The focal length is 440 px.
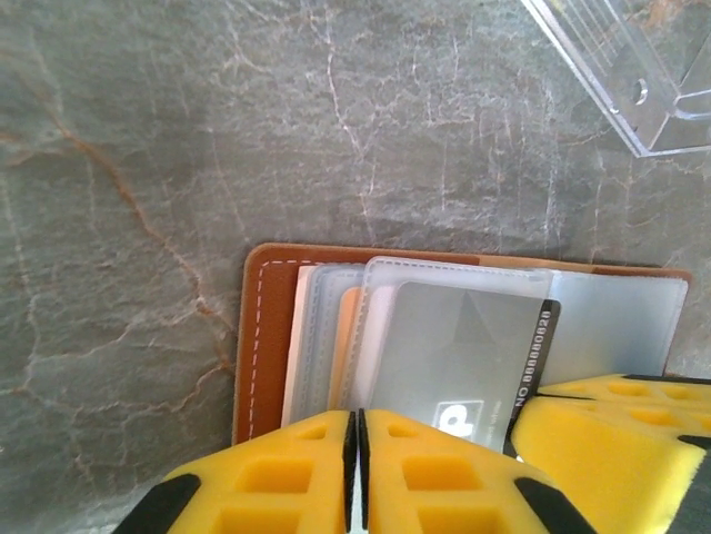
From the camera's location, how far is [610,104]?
0.121 metres

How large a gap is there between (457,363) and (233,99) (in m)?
0.074

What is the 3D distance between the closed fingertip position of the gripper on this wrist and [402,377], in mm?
15

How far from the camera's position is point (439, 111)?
97 millimetres

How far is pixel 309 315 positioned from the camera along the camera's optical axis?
8.8 cm

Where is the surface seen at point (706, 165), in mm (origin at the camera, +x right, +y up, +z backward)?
(125, 36, -152)

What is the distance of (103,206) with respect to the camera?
2.86 inches

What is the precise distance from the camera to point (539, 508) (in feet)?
0.182

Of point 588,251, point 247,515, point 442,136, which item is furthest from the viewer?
point 588,251

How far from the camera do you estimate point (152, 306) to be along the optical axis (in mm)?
80

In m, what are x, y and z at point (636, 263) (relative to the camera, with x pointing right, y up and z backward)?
(0.097, 0.002, -0.147)

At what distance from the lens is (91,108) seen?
2.69 inches

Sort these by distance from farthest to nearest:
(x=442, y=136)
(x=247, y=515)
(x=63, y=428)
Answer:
(x=442, y=136) > (x=63, y=428) > (x=247, y=515)

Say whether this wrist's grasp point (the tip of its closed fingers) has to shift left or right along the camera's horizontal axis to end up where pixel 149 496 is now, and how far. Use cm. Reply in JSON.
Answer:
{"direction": "left", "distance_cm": 2.8}

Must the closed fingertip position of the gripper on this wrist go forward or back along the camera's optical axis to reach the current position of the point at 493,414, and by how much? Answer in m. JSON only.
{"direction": "forward", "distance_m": 0.020}

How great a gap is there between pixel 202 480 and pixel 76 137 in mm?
56

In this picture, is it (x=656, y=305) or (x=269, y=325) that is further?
(x=656, y=305)

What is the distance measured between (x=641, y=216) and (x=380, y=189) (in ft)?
0.329

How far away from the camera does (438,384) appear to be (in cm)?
10.2

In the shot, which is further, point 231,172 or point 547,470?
point 547,470

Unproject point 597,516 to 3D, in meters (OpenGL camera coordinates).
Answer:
(0.056, -0.056, -0.097)

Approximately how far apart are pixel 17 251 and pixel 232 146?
0.039 m

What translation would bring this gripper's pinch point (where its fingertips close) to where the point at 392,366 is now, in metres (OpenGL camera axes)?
(0.008, 0.013, -0.003)

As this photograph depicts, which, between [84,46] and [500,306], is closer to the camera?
[84,46]

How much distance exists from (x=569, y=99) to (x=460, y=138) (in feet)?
0.123

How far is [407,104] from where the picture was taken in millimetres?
93
